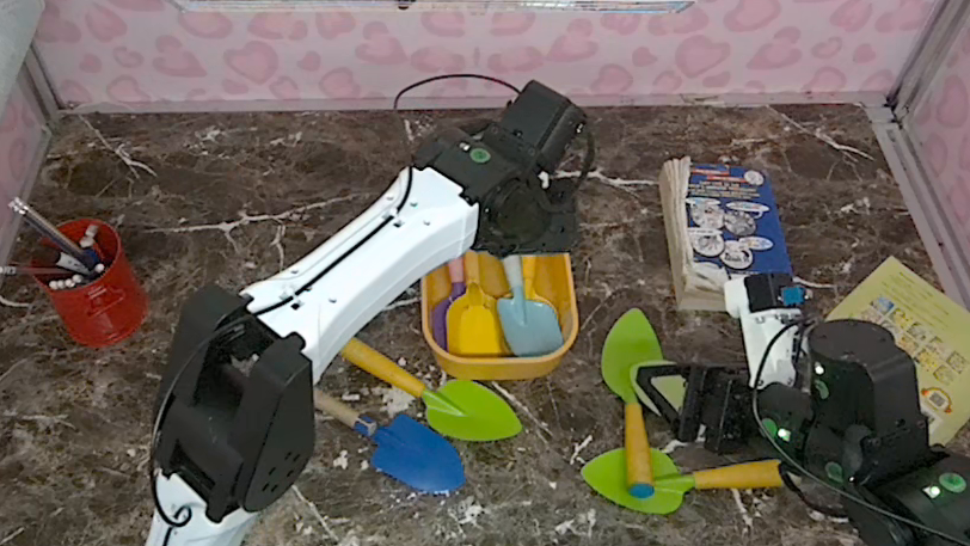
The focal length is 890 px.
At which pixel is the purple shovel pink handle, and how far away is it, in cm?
(441, 313), 100.6 cm
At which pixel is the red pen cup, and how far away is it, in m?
(80, 263), 0.970 m
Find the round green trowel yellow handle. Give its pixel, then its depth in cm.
(609, 472), 89.4 cm
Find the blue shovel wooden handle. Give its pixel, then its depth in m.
(410, 449), 0.918 m
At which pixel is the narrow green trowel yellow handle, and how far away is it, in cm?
(633, 342), 98.7 cm
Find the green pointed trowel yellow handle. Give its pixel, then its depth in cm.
(458, 408), 94.6 cm
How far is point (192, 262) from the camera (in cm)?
107.6
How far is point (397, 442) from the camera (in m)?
0.922
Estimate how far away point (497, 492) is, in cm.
89.1
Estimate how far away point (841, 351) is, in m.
0.622
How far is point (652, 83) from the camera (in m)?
1.263
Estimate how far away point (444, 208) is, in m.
0.631
